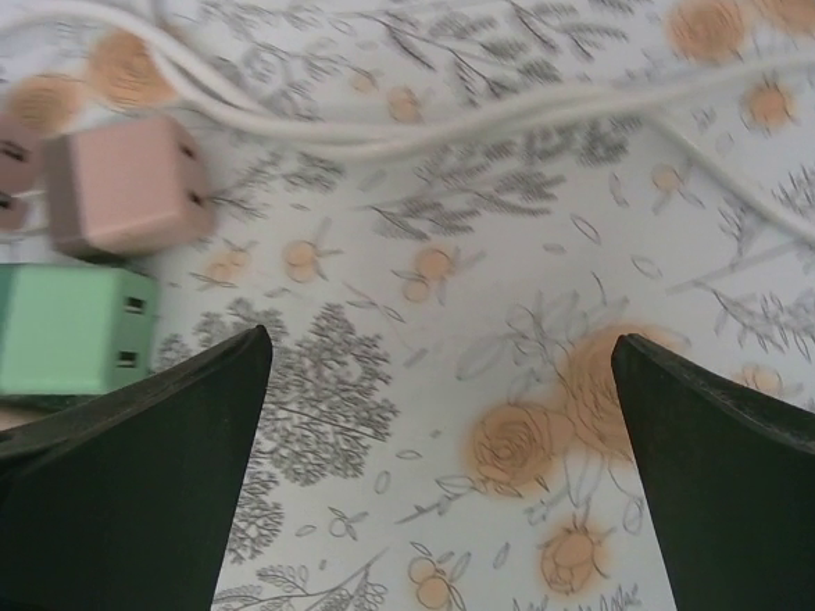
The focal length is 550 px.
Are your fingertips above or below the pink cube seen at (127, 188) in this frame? Below.
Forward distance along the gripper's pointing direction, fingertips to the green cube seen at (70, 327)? 1.3cm.
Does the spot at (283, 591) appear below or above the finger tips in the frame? Below.
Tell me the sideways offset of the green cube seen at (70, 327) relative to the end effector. Left: 11.4cm.
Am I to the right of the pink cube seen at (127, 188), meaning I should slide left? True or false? True.
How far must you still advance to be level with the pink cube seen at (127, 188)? 5.2cm.
